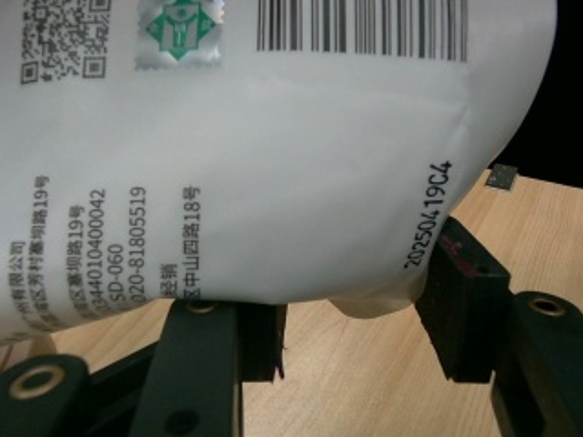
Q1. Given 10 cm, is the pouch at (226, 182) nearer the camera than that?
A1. Yes.

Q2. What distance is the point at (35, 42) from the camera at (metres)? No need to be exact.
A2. 0.07 m.

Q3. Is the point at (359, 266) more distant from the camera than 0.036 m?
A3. Yes.

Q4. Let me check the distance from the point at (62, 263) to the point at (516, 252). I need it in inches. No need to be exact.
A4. 11 in.

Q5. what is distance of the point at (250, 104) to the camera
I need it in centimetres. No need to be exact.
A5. 6 cm.

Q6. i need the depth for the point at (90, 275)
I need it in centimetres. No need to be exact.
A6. 6 cm.

